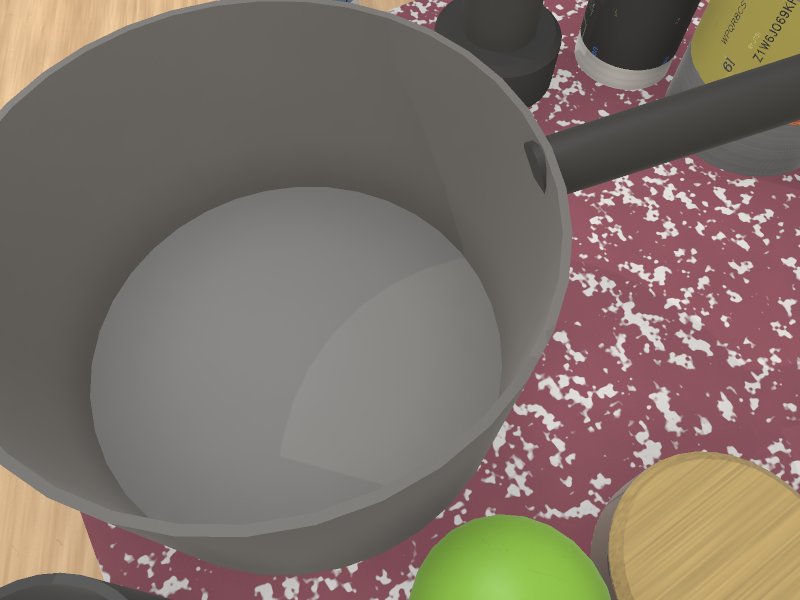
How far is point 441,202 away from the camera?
32.2 cm

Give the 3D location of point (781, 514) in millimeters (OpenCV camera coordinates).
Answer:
(140, 79, 246)

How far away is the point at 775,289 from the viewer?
0.331m

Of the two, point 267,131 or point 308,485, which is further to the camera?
point 267,131

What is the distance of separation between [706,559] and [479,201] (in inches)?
6.43

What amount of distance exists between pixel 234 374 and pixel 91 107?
125mm

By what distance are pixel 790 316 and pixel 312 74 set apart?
0.253m

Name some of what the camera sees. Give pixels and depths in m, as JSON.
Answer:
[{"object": "pot", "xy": [293, 270], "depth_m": 0.330}]

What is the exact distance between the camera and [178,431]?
291 mm

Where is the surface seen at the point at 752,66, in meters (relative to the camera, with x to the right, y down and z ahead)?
(0.165, -0.110, 0.314)

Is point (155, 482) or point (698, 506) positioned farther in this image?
point (155, 482)

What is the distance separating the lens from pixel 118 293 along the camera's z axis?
32.3cm

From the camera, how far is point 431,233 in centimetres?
34.1

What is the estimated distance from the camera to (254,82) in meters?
0.290

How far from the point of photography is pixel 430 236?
340 millimetres

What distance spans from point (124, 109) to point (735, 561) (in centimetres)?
28.9

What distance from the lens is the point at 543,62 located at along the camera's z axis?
359mm

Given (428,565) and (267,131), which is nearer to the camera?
(428,565)
